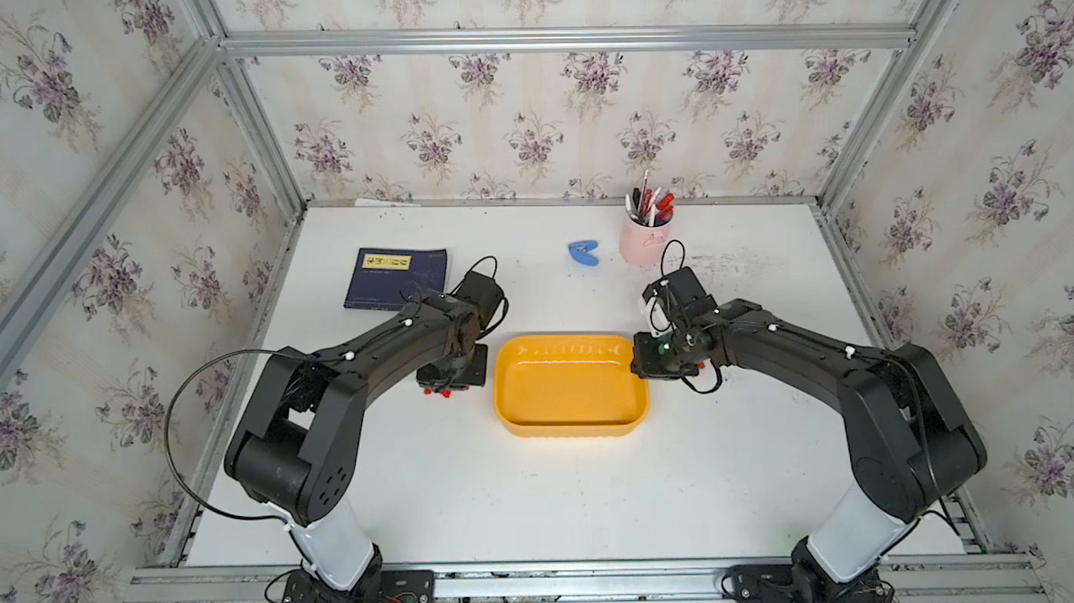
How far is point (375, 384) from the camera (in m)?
0.531
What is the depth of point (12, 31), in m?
0.608
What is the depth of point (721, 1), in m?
0.949
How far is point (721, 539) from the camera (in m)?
0.814
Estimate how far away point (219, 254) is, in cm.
99.8
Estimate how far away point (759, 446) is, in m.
0.890
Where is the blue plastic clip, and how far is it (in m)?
(580, 251), 1.126 m
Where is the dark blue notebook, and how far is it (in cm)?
(382, 279), 107.9 cm
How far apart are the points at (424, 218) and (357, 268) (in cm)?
19.5
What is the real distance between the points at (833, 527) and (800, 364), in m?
0.199
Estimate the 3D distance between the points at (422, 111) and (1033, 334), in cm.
105.9
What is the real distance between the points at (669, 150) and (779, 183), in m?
0.275
